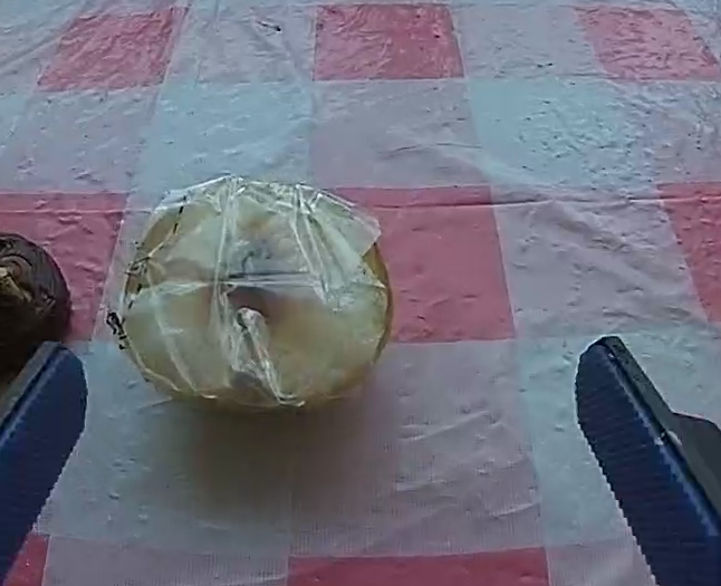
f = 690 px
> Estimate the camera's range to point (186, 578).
5.6 inches
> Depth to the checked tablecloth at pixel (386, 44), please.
10.1 inches
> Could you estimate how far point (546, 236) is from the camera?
7.8 inches
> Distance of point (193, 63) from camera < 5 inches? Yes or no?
no
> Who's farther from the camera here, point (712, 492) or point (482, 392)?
point (482, 392)
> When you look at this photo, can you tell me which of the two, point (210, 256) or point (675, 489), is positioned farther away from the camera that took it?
point (210, 256)
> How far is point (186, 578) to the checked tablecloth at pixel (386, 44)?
8.1 inches
